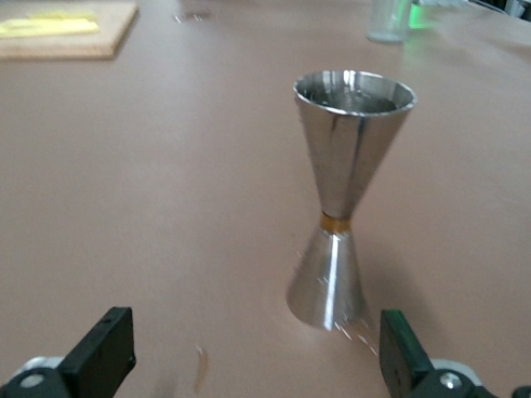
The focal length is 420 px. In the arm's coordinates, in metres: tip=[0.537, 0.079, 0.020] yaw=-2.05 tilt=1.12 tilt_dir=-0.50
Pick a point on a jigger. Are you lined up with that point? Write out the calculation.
Jigger: at (337, 123)
Where the gripper would land, going straight down: (258, 365)
Gap right in the picture ~ 0.027 m
Gap up in the picture ~ 0.026 m
Picture right, in the arm's axes = (cos(yaw), sin(yaw)) = (cos(-2.05), sin(-2.05)) = (-0.461, -0.887)
Picture up, in the arm's axes = (-sin(yaw), cos(yaw)) = (0.887, -0.461)
Move = gap right * picture right + gap up * picture up = 0.027 * (-0.461, -0.887) + 0.026 * (0.887, -0.461) = (0.011, -0.036) m
Target = tip + move = (0.537, 0.079) + (0.011, -0.036) = (0.548, 0.043) m
Distance to move = sqrt(0.011**2 + (-0.036)**2) = 0.038 m
Lined up (within 0.02 m)? 0.038 >= 0.02, so no
